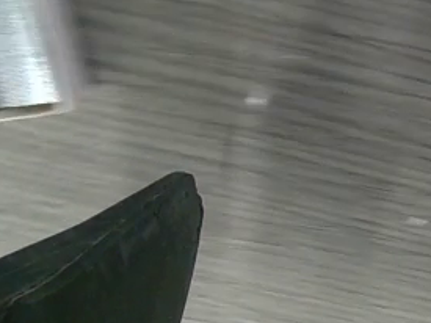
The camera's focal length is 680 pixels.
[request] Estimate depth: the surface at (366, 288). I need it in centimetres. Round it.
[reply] 17 centimetres
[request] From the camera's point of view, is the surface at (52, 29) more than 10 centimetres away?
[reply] yes
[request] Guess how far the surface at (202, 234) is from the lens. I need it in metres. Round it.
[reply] 0.18 metres
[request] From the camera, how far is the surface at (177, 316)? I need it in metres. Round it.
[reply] 0.14 metres
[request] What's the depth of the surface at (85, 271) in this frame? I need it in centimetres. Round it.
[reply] 10 centimetres
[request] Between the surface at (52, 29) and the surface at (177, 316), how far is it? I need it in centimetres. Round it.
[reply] 7 centimetres
